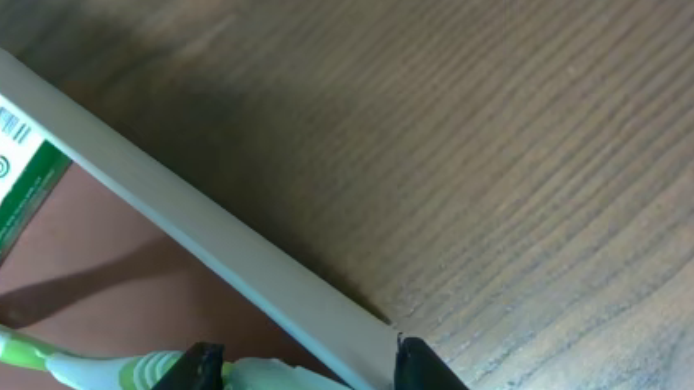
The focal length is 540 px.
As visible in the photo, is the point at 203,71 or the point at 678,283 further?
the point at 203,71

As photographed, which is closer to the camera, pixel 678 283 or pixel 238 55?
pixel 678 283

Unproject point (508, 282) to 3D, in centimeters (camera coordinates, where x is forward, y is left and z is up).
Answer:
(17.7, -5.1, -2.8)

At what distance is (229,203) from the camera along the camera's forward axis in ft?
0.61

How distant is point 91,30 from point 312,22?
88 millimetres

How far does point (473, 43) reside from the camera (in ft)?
0.62

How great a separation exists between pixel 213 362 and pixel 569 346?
0.415 ft

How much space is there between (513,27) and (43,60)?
0.582 ft

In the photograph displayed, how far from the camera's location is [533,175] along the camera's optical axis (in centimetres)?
18.1

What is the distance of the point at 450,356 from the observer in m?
0.17

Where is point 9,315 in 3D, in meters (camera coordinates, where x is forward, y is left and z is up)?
(0.182, 0.121, -0.043)

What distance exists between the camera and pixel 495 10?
0.19 metres

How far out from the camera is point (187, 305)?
0.18 meters

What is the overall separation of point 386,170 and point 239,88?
0.201ft

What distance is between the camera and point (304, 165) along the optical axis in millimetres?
187

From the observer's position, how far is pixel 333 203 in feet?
0.60

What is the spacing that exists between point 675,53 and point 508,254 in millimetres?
86

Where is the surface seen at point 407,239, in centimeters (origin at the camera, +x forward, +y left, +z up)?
(18.1, -2.0, -1.5)

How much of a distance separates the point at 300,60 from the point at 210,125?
0.04 m

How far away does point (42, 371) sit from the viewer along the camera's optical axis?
0.580 feet
